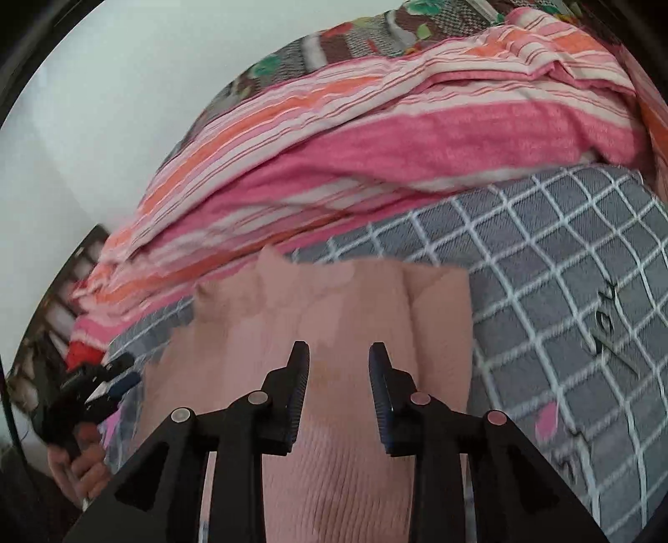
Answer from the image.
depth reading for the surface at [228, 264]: 36.2 cm
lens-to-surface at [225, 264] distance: 36.2 cm
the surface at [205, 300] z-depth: 28.4 cm
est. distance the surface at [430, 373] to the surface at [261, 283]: 19.0 cm
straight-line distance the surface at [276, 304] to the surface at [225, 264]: 17.0 cm
